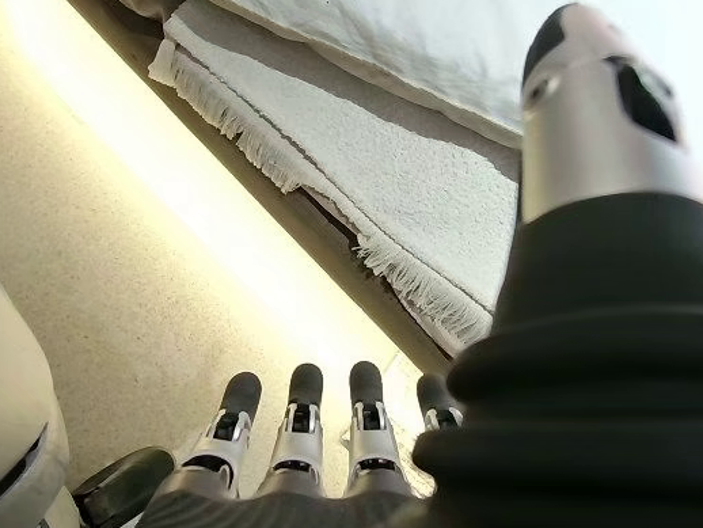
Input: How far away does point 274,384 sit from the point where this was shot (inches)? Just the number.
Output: 23.6
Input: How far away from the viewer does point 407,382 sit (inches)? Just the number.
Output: 25.3
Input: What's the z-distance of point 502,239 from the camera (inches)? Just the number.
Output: 18.2
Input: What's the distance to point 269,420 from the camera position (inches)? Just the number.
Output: 23.0
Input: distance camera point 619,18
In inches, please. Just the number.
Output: 18.9
